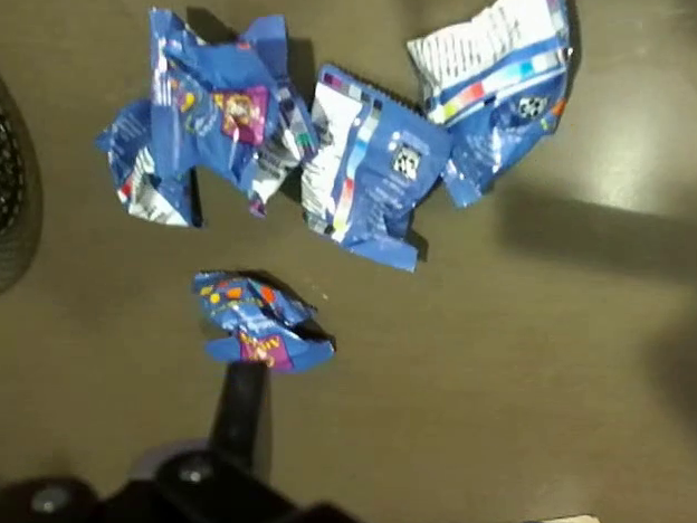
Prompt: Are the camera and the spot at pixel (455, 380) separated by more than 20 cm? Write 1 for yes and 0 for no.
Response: 1

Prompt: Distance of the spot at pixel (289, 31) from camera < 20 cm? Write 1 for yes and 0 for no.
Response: 0

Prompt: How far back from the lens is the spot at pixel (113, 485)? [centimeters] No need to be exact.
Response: The camera is 53 cm from the spot at pixel (113, 485).

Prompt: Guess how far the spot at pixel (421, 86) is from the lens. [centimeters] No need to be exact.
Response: Looks like 35 cm.

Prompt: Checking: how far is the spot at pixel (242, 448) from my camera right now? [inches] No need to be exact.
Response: I'd estimate 5 in.

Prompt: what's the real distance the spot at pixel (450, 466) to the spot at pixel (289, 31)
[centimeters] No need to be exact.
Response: Straight line: 23 cm.

